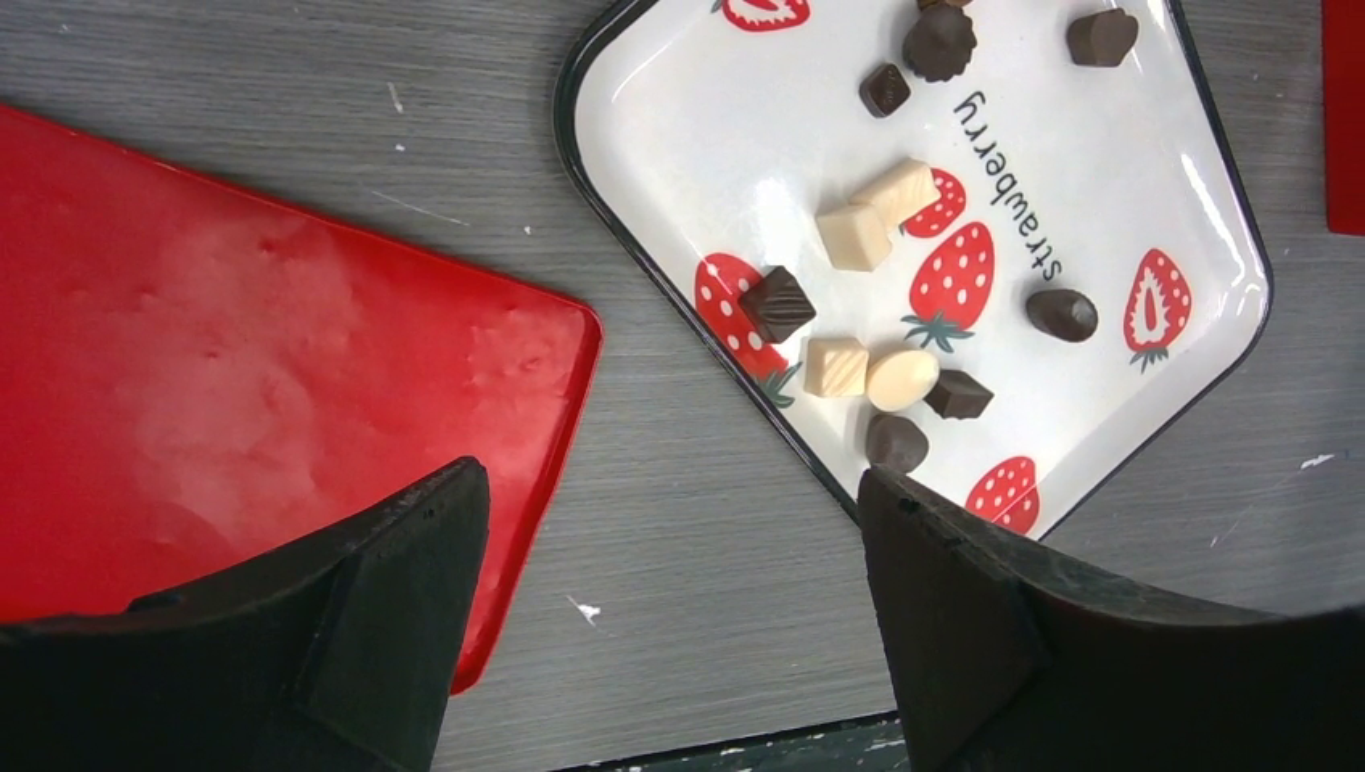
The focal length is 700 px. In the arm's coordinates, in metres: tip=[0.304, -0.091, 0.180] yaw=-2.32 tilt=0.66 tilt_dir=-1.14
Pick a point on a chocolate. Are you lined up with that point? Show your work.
Chocolate: pixel (775, 304)
Where the gripper would land, going straight down: (568, 334)
Gap right in the image ≈ 0.089 m
Gap up in the image ≈ 0.012 m
Image right, in the arm's axes = (cos(yaw), sin(yaw)) = (cos(-2.32), sin(-2.32)) = (-0.681, -0.732)
Image up, in the arm's axes = (-sin(yaw), cos(yaw)) = (0.732, -0.681)
Move = gap right * image right + gap up * image up = 0.089 * (-0.681, -0.732) + 0.012 * (0.732, -0.681) = (-0.052, -0.073) m
New position = tip + move = (0.304, -0.091) + (-0.052, -0.073) = (0.252, -0.164) m
Distance to move = sqrt((-0.052)^2 + (-0.073)^2) = 0.090 m
Lined up (within 0.02 m)? 0.090 >= 0.02, so no
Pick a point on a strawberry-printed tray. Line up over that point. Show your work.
Strawberry-printed tray: pixel (723, 137)
Where the gripper would land, going straight down: (568, 334)
Gap right in the image ≈ 0.067 m
Gap up in the image ≈ 0.082 m
Image right, in the arm's axes = (cos(yaw), sin(yaw)) = (cos(-2.32), sin(-2.32)) = (-0.681, -0.732)
Image up, in the arm's axes = (-sin(yaw), cos(yaw)) = (0.732, -0.681)
Move = gap right * image right + gap up * image up = 0.067 * (-0.681, -0.732) + 0.082 * (0.732, -0.681) = (0.014, -0.105) m
New position = tip + move = (0.304, -0.091) + (0.014, -0.105) = (0.318, -0.196) m
Distance to move = sqrt(0.014^2 + (-0.105)^2) = 0.106 m
Lined up before the move (within 0.02 m)? 0.106 >= 0.02, so no
